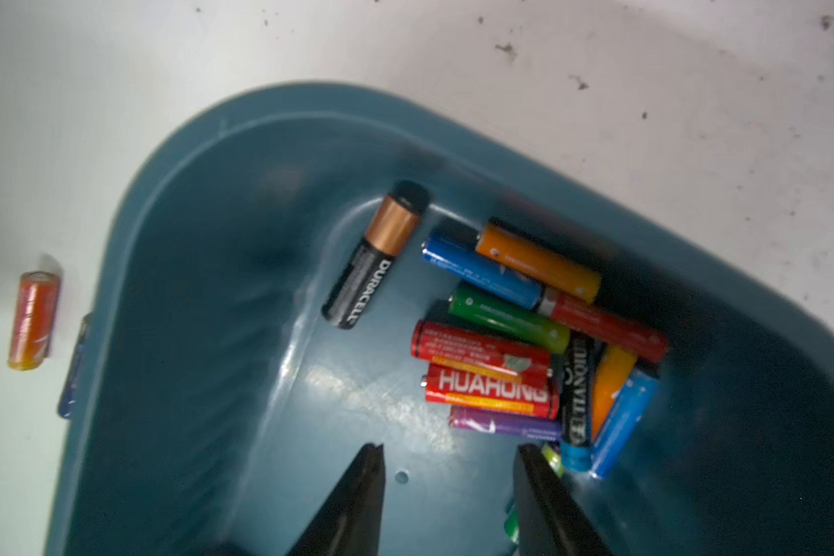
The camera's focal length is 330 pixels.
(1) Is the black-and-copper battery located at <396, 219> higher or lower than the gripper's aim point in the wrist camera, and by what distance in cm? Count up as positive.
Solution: 5
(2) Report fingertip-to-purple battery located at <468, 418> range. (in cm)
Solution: 3
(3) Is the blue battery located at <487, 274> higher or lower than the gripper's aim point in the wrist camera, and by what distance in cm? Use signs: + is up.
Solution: 4
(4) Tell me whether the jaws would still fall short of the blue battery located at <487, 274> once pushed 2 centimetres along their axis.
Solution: yes
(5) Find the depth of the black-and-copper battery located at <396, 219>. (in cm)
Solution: 11
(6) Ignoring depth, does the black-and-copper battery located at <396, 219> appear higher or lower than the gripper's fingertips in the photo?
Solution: higher
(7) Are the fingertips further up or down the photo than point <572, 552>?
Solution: up
